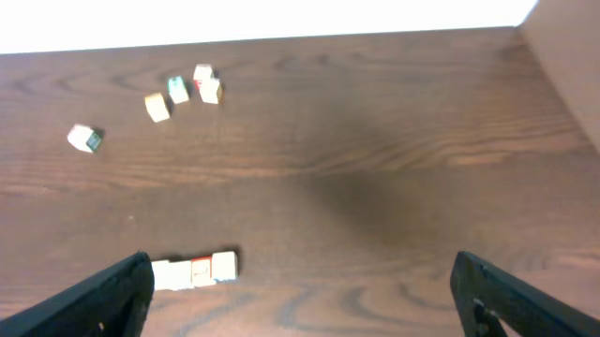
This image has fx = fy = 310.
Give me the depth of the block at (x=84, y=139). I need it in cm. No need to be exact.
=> 51 centimetres
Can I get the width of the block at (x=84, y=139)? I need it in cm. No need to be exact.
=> 5 centimetres
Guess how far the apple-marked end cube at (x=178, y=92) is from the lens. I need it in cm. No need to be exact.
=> 57 centimetres
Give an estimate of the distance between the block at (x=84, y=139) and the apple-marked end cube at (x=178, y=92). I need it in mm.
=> 175 millimetres
